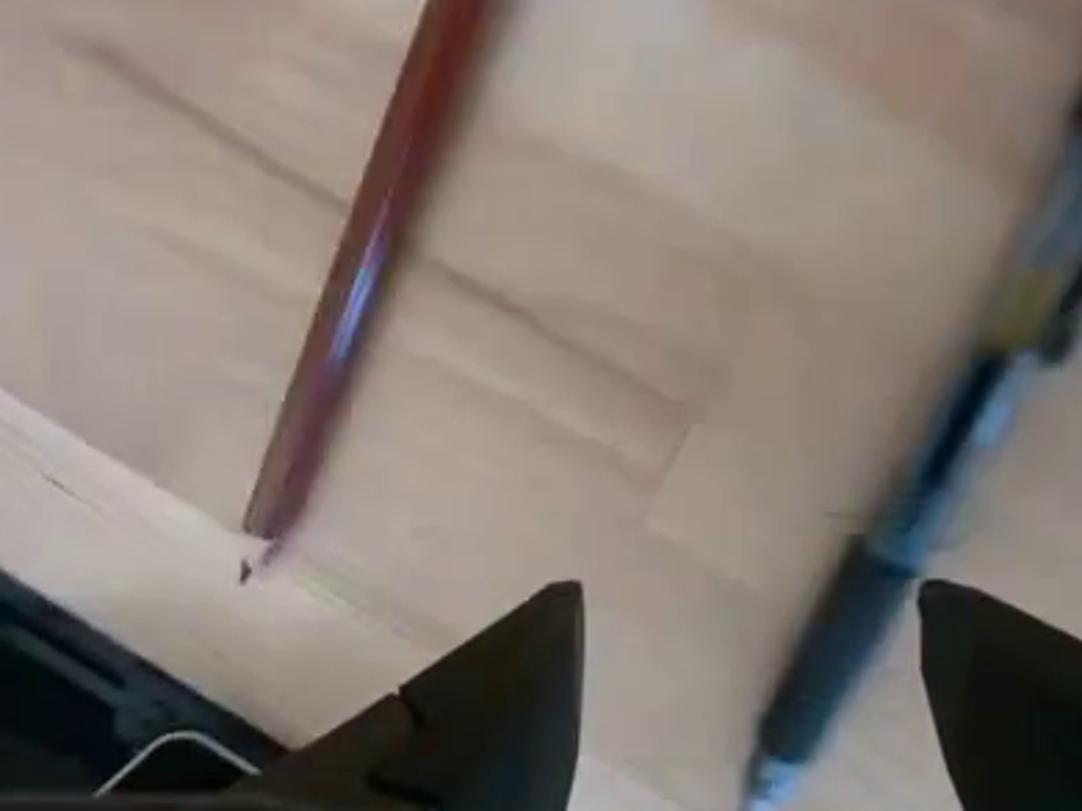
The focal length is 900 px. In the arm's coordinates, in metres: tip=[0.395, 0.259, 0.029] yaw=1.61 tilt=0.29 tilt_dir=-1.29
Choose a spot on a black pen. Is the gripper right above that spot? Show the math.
Black pen: pixel (967, 430)
Spot straight below the gripper: (784, 525)
Offset right in the picture ≈ 0.024 m
Offset up in the picture ≈ 0.016 m
Picture right, in the arm's axes = (cos(yaw), sin(yaw)) = (cos(1.61), sin(1.61)) = (-0.039, 0.999)
Picture up, in the arm's axes = (-sin(yaw), cos(yaw)) = (-0.999, -0.039)
Move = offset right * picture right + offset up * picture up = 0.024 * (-0.039, 0.999) + 0.016 * (-0.999, -0.039) = (-0.017, 0.023) m
Target = tip + move = (0.395, 0.259) + (-0.017, 0.023) = (0.378, 0.282) m
Length of the move = sqrt((-0.017)^2 + 0.023^2) = 0.029 m
Lined up (within 0.02 m)? 0.029 >= 0.02, so no
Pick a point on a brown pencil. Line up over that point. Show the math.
Brown pencil: pixel (363, 264)
Spot straight below the gripper: (784, 525)
Offset right in the picture ≈ -0.063 m
Offset up in the picture ≈ 0.033 m
Picture right, in the arm's axes = (cos(yaw), sin(yaw)) = (cos(1.61), sin(1.61)) = (-0.039, 0.999)
Picture up, in the arm's axes = (-sin(yaw), cos(yaw)) = (-0.999, -0.039)
Move = offset right * picture right + offset up * picture up = -0.063 * (-0.039, 0.999) + 0.033 * (-0.999, -0.039) = (-0.031, -0.064) m
Target = tip + move = (0.395, 0.259) + (-0.031, -0.064) = (0.364, 0.195) m
Length of the move = sqrt((-0.031)^2 + (-0.064)^2) = 0.071 m
Lined up to begin with (within 0.02 m)? 0.071 >= 0.02, so no
